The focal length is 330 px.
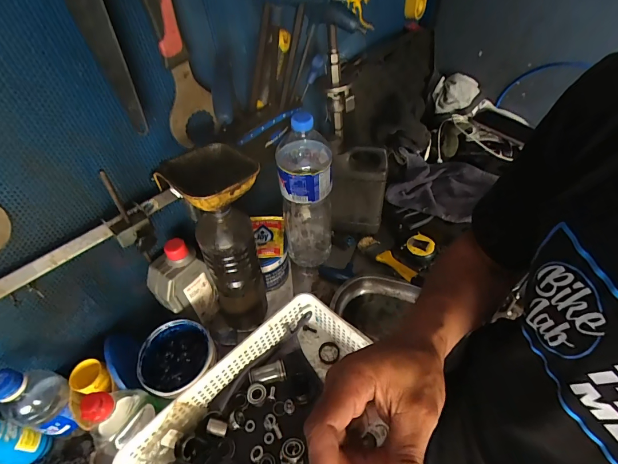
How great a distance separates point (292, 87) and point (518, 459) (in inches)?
19.88

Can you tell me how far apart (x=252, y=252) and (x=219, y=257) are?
51 mm

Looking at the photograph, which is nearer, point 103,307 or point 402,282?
point 103,307

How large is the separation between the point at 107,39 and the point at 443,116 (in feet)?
2.282

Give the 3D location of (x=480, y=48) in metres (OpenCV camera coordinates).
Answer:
(0.387, -0.414, 0.750)

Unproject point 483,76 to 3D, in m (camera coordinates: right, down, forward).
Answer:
(0.405, -0.359, 0.768)

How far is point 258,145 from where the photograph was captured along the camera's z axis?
517 millimetres

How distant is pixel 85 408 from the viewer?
363mm

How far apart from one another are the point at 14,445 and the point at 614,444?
605 mm

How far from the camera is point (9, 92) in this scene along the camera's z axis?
0.307m

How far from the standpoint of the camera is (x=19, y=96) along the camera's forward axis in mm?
314

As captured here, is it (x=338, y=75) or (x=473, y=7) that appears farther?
(x=473, y=7)

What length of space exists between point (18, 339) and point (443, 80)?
2.997 feet

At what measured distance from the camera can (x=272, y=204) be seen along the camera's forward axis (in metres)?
0.697

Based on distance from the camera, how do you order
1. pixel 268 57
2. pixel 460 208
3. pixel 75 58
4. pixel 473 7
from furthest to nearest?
pixel 473 7, pixel 460 208, pixel 268 57, pixel 75 58

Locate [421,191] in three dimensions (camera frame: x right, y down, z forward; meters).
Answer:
(0.225, -0.081, 0.666)

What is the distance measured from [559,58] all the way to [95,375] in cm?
97.9

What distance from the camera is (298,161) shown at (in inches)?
21.97

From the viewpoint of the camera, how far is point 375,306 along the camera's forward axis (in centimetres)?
60.0

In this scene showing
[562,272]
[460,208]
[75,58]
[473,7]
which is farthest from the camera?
[473,7]

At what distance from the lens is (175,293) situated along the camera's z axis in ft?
1.622

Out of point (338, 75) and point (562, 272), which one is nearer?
point (562, 272)

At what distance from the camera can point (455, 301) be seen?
0.334 metres
